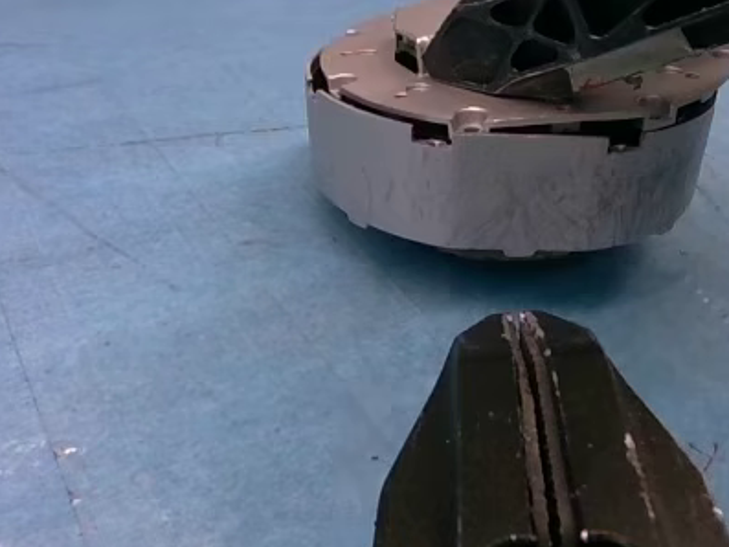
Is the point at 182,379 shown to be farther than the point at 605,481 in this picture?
Yes

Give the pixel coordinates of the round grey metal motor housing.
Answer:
(505,171)

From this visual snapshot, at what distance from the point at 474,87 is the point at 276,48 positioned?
133 mm

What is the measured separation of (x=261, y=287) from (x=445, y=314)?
0.037 m

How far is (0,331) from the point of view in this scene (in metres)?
0.138

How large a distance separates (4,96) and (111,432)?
0.441 ft

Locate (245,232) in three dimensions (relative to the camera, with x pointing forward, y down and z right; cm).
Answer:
(16.6, -0.9, -2.6)

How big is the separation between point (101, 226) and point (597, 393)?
124 mm

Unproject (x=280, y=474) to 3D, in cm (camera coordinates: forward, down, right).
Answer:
(11.5, 3.1, -1.3)

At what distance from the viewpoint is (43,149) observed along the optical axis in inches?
7.50

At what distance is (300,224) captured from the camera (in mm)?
169

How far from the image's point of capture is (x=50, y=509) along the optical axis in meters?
0.110

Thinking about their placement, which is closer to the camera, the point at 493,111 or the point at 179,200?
the point at 493,111

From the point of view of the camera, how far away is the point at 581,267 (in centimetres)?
15.9

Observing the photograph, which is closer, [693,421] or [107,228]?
[693,421]

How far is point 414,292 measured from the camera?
0.151 m

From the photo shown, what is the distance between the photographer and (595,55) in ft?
0.360

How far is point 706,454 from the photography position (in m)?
0.119
